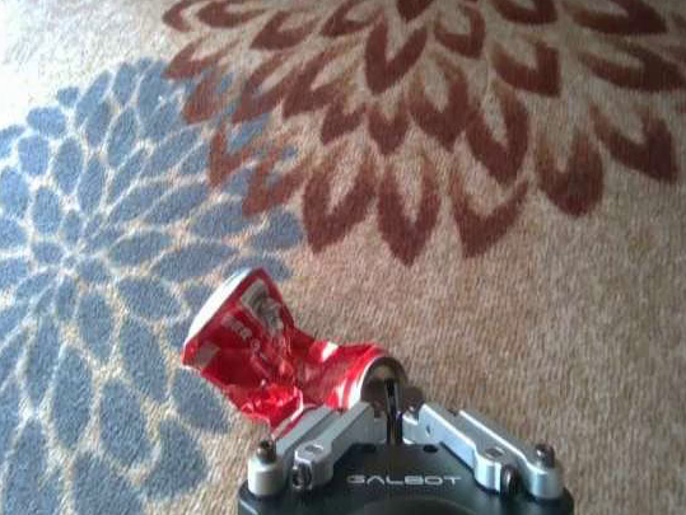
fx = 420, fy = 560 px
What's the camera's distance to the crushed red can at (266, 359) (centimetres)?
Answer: That's 22.4 cm.
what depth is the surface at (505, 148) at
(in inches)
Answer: 11.3 in, roughly.
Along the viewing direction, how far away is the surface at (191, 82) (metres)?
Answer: Close to 0.395 m.
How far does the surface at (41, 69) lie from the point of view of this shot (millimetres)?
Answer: Depth: 458 mm.
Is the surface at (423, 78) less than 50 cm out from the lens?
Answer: Yes.
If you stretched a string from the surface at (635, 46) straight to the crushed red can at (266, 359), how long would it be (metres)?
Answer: Roughly 0.320 m.
